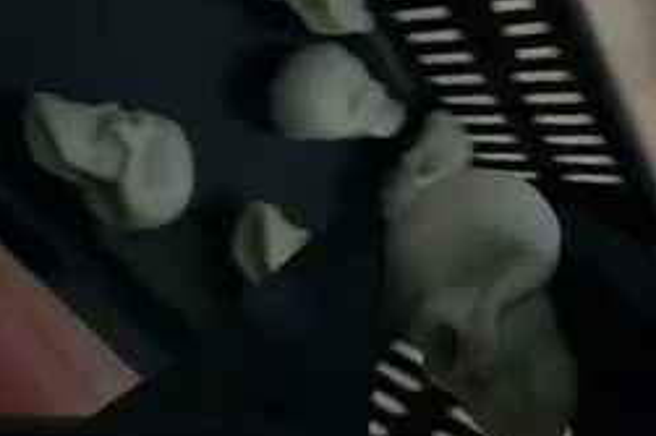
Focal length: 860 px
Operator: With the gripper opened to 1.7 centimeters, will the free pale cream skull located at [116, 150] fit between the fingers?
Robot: No.
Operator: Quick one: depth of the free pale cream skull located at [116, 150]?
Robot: 15.4 centimeters.
